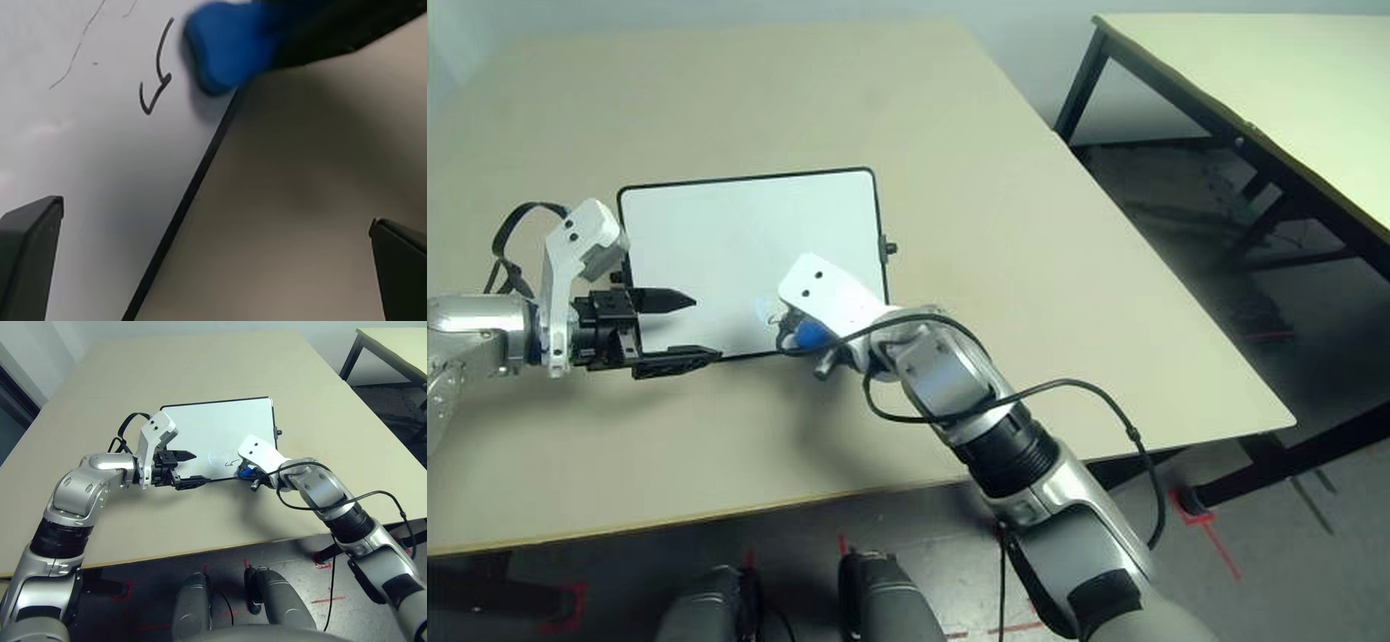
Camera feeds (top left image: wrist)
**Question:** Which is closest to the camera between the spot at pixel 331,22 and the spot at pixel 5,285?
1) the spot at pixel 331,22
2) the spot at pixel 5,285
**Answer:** 2

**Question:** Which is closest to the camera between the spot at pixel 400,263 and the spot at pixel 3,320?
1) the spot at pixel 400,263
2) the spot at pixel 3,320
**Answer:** 2

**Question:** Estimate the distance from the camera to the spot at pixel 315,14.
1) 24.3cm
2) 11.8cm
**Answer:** 1

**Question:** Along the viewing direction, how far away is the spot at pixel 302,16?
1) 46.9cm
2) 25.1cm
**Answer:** 2

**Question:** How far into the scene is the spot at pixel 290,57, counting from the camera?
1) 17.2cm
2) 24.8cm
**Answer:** 2

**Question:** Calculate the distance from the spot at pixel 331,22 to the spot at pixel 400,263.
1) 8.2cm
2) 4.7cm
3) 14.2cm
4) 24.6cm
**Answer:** 3

